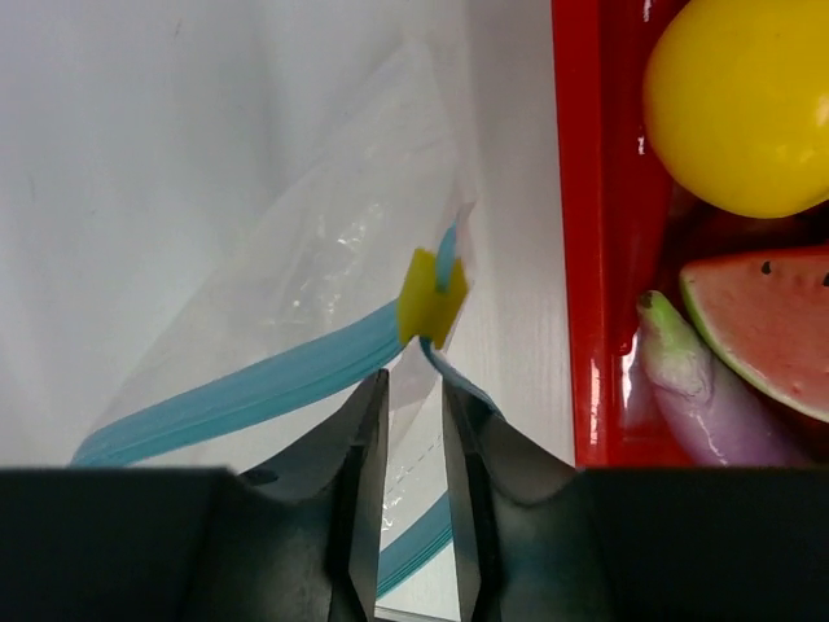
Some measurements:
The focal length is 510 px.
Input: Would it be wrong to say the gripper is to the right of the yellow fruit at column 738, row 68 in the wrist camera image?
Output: yes
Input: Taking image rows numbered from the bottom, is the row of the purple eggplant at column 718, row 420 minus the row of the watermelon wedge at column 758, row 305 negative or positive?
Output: negative
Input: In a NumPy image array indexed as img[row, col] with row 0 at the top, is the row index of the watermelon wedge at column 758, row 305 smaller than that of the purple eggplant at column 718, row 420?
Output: yes
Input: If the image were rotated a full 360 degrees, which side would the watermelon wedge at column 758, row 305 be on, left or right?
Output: right
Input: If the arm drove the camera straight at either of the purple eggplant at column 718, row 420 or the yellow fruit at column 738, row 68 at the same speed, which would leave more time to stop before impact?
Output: the purple eggplant
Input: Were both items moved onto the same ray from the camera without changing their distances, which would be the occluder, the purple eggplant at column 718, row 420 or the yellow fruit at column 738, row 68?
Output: the yellow fruit
